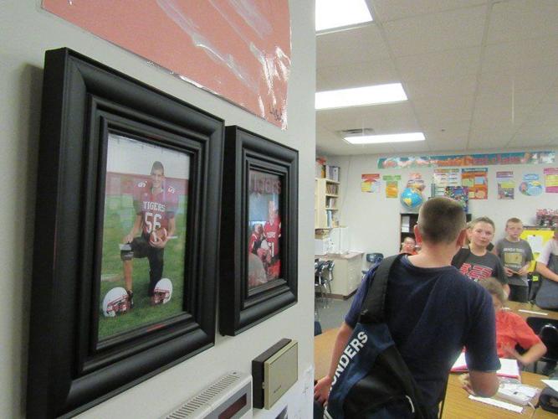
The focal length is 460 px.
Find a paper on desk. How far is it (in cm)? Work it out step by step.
Location: (502, 372)
Opposite edges: (453, 363), (519, 369)
Apparent size = √((519 − 453)² + (369 − 363)²) = 66 px
Actual size ≈ 24.3 cm
Depth = focal length × actual size / apparent size = 460 × 24.3 / 66 = 169.4 cm
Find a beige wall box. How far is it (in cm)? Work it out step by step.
Location: (274, 373)
Opposite edges: (258, 407), (290, 340)
Apparent size = √((290 − 258)² + (407 − 340)²) = 74 px
Actual size ≈ 12.2 cm
Depth = focal length × actual size / apparent size = 460 × 12.2 / 74 = 75.8 cm
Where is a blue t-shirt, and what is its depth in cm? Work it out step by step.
Location: (435, 323)
Opposite edges: (371, 269), (495, 369)
Apparent size = √((495 − 371)² + (369 − 269)²) = 159 px
Actual size ≈ 40.3 cm
Depth = focal length × actual size / apparent size = 460 × 40.3 / 159 = 116.6 cm
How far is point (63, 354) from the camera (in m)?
0.447
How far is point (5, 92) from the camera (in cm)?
43.2
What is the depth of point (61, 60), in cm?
44.3
